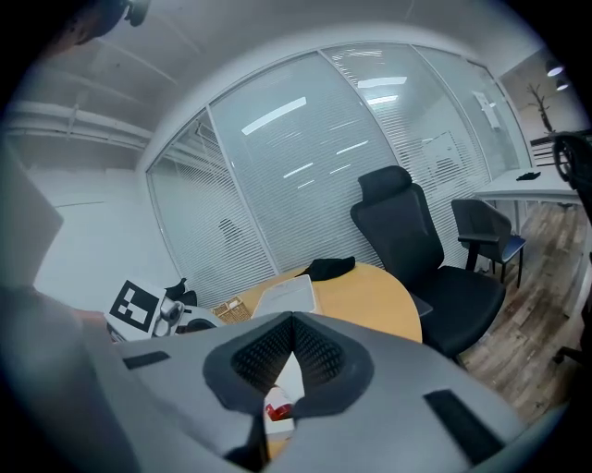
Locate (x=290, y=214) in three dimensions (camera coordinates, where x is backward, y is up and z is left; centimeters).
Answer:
(-87.7, 15.3, 3.7)

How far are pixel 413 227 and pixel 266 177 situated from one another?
3.058ft

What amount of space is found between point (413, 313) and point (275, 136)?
1.10m

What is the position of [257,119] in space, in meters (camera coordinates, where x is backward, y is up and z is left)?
(-0.791, 0.844, 0.275)

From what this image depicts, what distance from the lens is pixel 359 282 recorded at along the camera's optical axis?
1.569 ft

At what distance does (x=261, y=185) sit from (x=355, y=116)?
77.9 centimetres

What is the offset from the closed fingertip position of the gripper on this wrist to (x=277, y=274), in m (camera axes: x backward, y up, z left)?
(-0.856, -0.201, 0.125)

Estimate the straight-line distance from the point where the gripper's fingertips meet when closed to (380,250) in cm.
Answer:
72.0

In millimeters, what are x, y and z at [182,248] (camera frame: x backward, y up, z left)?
(-1077, -93, 1049)

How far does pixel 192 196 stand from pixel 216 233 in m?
0.39

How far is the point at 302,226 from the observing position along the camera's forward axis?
87.9cm

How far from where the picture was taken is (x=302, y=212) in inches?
33.98

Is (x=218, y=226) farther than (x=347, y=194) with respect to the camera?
Yes

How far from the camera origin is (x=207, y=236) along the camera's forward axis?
39.39 inches

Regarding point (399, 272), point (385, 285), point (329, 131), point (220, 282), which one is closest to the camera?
point (385, 285)

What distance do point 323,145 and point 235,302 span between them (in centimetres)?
99.6

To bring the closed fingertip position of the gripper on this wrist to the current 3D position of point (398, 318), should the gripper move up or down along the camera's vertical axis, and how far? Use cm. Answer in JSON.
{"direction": "down", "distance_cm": 13.2}

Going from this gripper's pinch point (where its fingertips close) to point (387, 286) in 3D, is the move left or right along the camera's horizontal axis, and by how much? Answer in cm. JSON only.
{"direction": "right", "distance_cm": 29.2}

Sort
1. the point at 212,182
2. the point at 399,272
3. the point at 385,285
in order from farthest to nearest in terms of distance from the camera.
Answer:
1. the point at 212,182
2. the point at 399,272
3. the point at 385,285

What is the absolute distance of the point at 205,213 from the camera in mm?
971

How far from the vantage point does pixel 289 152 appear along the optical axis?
809 millimetres

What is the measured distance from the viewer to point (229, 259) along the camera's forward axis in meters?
1.00

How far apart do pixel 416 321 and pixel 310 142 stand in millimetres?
980

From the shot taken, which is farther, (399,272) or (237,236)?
(237,236)

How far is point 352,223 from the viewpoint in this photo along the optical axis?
825mm

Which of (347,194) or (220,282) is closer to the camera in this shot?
(347,194)

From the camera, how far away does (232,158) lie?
86.6 centimetres
